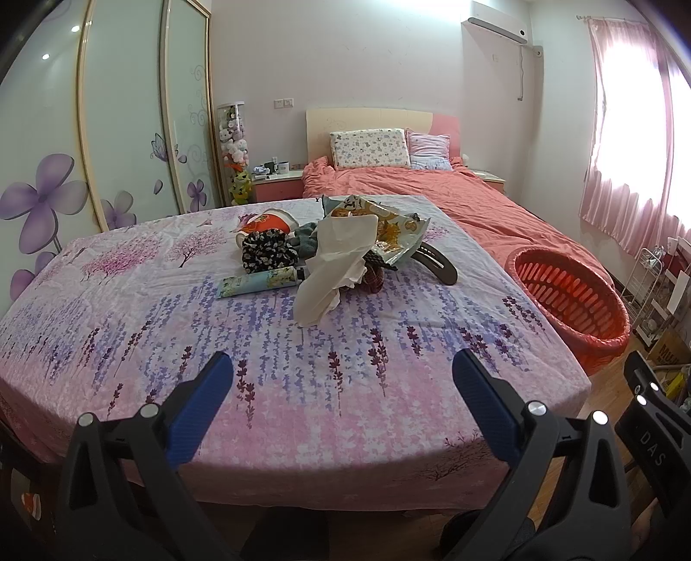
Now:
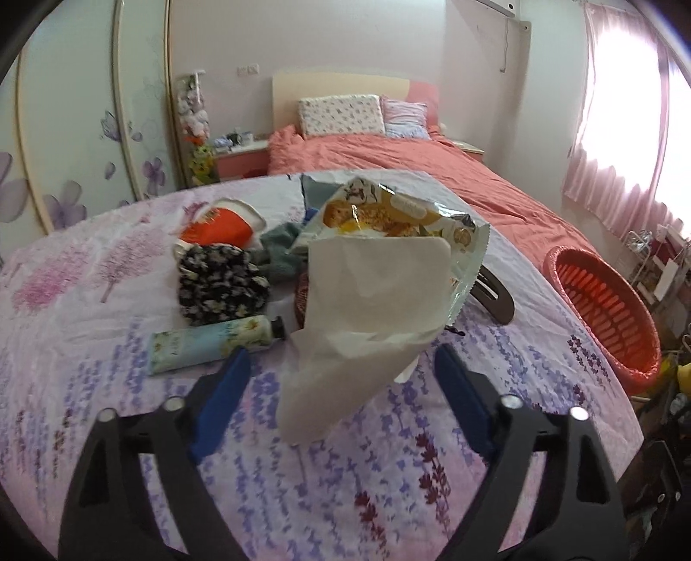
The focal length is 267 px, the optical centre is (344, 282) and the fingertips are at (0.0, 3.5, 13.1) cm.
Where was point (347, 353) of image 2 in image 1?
[328, 259]
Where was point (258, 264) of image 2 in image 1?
[292, 245]
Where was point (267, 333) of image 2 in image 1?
[294, 274]
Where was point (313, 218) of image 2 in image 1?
[325, 218]
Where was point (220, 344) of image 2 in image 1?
[267, 279]
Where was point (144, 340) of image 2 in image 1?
[215, 283]
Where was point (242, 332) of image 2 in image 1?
[280, 273]
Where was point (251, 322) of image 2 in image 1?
[286, 268]
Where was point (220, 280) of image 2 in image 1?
[271, 246]
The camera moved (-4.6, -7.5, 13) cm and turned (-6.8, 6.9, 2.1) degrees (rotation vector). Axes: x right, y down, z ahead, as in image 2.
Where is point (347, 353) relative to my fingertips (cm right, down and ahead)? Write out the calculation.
In image 1: (328, 259)
Lens distortion: small
Corrected for the turn = (328, 259) rotated by (6.8, -6.9, -2.1) degrees = (293, 227)
Parallax in y = 227 − 353 = -126 px
Pixels from centre = 227 − 282 = -55 px
Depth = (focal length × move down − pixels from centre × move ahead) ÷ parallax = (267 × (-7.5) − (-55) × 13) ÷ (-126) = (-2002.5 − (-715)) ÷ (-126) = -1287.5 ÷ (-126) = 10.2 cm
Right of the camera = (x − centre x) × depth ÷ focal length = (347 − 344) × 10.2 ÷ 267 = 0.1 cm
Down from the camera = (y − centre y) × depth ÷ focal length = (353 − 282) × 10.2 ÷ 267 = 2.7 cm
From the fingertips = (right, down, depth) − fingertips = (0.1, 2.7, 10.2) − (0.0, 3.5, 13.1) = (0.1, -0.8, -2.9) cm
Between the fingers? maybe
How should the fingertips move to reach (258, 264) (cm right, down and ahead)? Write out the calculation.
In image 1: (292, 245)
Lens distortion: small
Corrected for the turn = (292, 245) rotated by (6.8, -6.9, -2.1) degrees = (254, 213)
Parallax in y = 213 − 264 = -51 px
Pixels from centre = 213 − 282 = -69 px
Depth = (focal length × move down − pixels from centre × move ahead) ÷ parallax = (267 × (-7.5) − (-69) × 13) ÷ (-51) = (-2002.5 − (-897)) ÷ (-51) = -1105.5 ÷ (-51) = 21.7 cm
Right of the camera ≈ -7.3 cm
Down from the camera ≈ -1.5 cm
From the fingertips = (right, down, depth) − fingertips = (-7.3, -1.5, 21.7) − (0.0, 3.5, 13.1) = (-7.3, -5.0, 8.6) cm
Between the fingers? no
